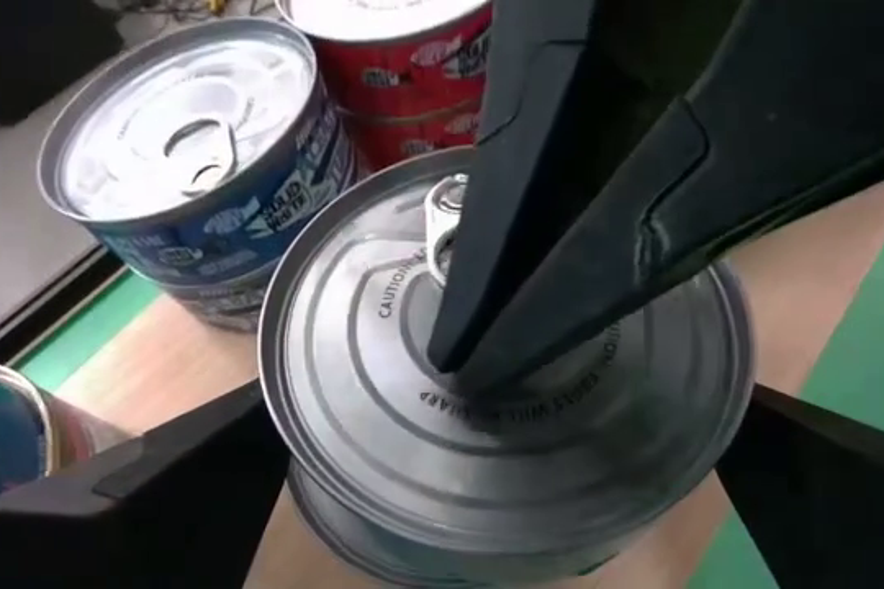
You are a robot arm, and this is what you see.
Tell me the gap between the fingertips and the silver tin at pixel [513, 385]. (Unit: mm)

32 mm.

